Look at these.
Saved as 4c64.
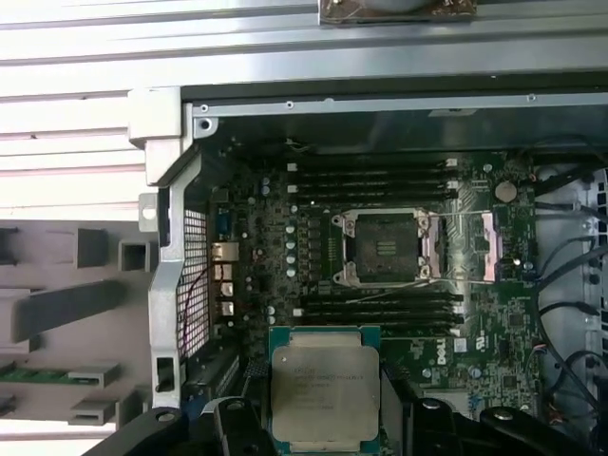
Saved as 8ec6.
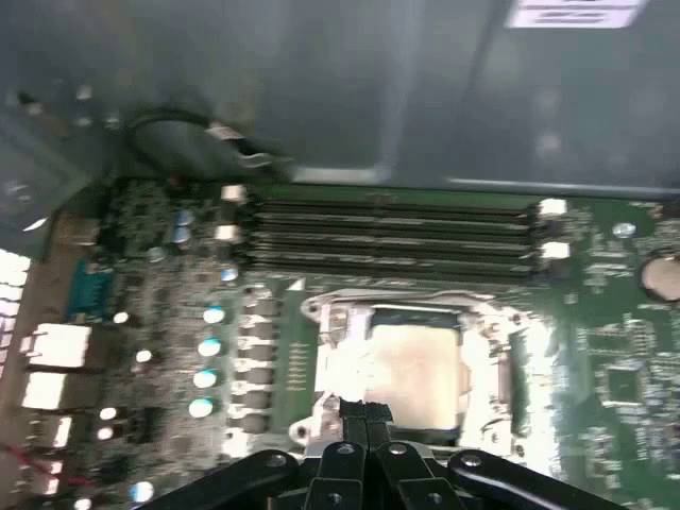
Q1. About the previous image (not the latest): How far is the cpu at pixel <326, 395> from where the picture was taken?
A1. ~150 mm.

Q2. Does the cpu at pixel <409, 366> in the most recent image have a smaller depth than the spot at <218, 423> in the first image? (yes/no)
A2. No.

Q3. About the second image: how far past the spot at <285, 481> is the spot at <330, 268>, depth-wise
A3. ~106 mm.

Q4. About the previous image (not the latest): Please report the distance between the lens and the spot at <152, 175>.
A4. ~226 mm.

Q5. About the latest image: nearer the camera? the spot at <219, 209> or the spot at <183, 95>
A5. The spot at <183, 95>.

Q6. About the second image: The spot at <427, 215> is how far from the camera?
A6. ~209 mm.

